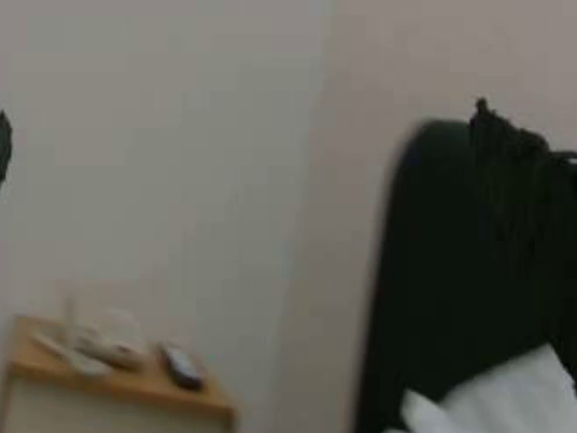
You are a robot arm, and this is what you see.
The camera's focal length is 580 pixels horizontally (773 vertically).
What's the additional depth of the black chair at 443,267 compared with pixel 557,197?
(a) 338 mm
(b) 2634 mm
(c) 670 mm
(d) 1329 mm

c

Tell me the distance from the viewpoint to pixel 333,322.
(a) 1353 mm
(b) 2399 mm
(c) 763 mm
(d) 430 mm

a

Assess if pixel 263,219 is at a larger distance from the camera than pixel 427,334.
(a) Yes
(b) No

a

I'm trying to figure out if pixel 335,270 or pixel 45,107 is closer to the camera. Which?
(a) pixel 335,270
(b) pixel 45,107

b

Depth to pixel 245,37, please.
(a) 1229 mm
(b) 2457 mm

a

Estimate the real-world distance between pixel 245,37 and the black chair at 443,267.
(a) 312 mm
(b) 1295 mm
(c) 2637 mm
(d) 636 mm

d

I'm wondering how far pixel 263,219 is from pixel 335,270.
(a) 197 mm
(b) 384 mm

a

